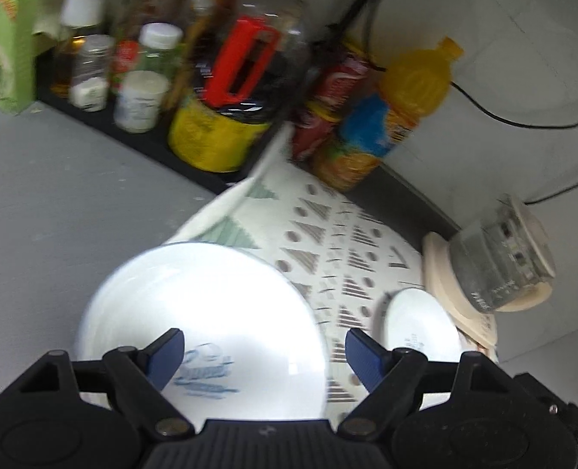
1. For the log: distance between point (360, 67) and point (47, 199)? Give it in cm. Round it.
Roughly 38cm in a straight line.
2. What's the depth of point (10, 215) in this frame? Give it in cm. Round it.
22cm from the camera.
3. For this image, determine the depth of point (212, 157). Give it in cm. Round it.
Point (212, 157) sits about 32cm away.
